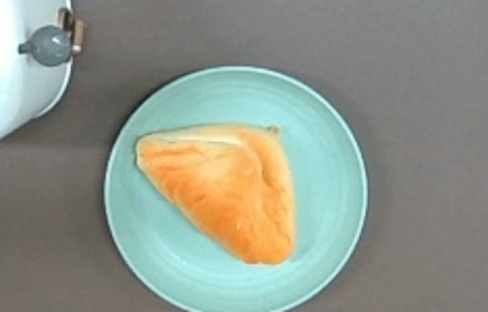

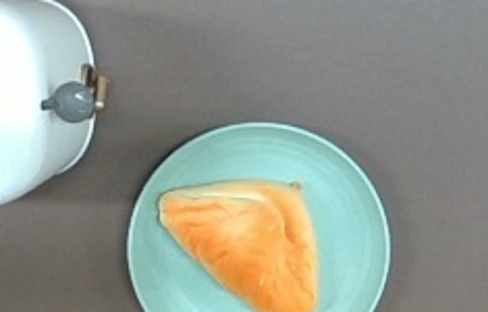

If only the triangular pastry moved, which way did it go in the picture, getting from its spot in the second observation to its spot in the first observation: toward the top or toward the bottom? Toward the top.
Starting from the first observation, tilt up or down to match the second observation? Up.
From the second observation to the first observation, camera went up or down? Down.
